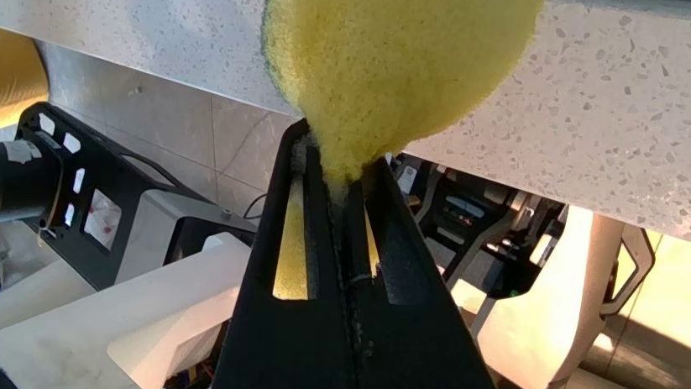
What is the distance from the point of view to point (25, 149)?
53.4cm

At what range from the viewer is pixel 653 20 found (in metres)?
0.239

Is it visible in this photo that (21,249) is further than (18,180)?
Yes

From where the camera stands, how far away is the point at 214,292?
0.409 meters

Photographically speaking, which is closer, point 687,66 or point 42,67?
point 687,66

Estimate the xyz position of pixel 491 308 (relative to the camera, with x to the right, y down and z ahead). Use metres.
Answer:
(0.277, 0.220, 1.099)

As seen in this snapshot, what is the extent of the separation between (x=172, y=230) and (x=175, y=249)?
0.058 feet

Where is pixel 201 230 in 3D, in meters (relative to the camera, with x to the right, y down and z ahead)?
(-0.137, 0.035, 0.499)

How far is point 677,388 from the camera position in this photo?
122.7cm

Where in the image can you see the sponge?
(393, 7)

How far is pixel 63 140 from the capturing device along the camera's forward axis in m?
0.563

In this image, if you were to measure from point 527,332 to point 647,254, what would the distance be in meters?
0.259

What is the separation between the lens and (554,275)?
995 mm

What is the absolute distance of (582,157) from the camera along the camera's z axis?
0.919 ft

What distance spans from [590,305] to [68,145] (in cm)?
88.1

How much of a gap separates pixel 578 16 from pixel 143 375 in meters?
0.328

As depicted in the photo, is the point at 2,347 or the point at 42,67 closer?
the point at 2,347

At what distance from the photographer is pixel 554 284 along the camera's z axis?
1002mm
